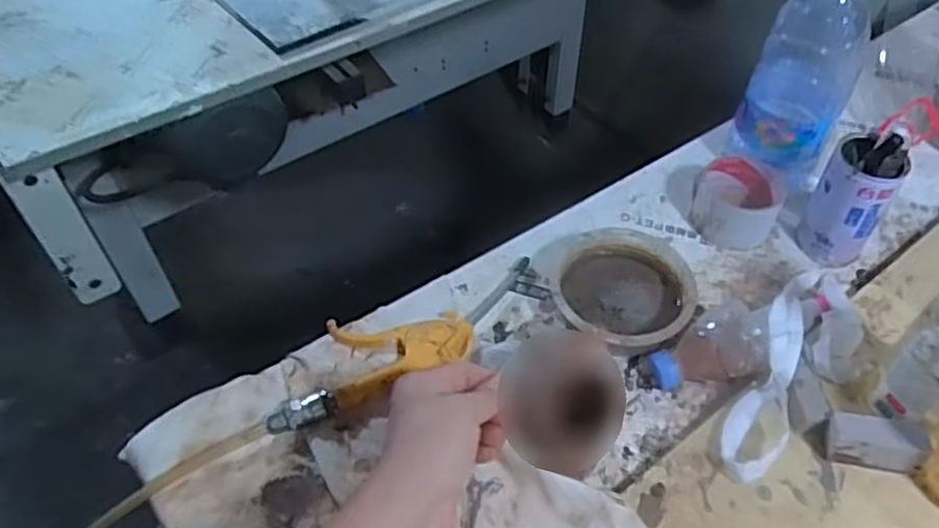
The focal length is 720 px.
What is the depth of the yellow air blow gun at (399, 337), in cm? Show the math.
Edge pixels: (266, 430), (529, 259)
Actual span ≈ 26.9 cm
Span in the image = √((529 − 266)² + (430 − 259)²) = 314 px
Distance = focal length × actual span ÷ span in the image = 720 × 26.9 ÷ 314 = 61.7 cm
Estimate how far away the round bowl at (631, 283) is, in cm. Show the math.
Edge pixels: (550, 288), (697, 288)
Actual span ≈ 13.1 cm
Span in the image = 697 − 550 = 147 px
Distance = focal length × actual span ÷ span in the image = 720 × 13.1 ÷ 147 = 64.2 cm
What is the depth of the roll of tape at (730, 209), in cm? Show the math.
Edge pixels: (691, 202), (783, 202)
Actual span ≈ 9.4 cm
Span in the image = 783 − 691 = 92 px
Distance = focal length × actual span ÷ span in the image = 720 × 9.4 ÷ 92 = 73.6 cm
